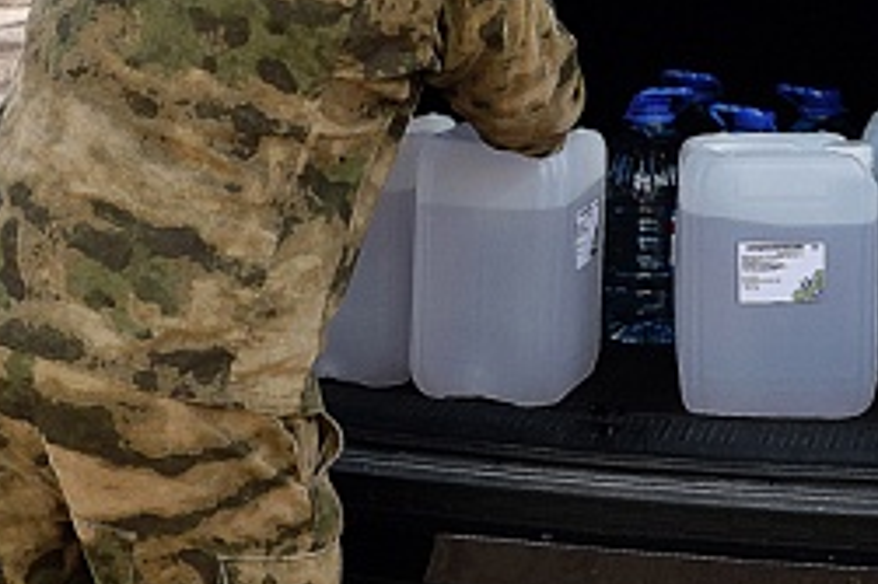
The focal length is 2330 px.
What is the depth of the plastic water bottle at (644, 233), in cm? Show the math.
Edge pixels: (649, 87), (635, 345)
True span ≈ 39.8 cm
Span in pixels = √((649 − 635)² + (345 − 87)²) = 258 px
Distance from the camera = focal length × true span / span in pixels = 2330 × 39.8 / 258 = 359.4 cm
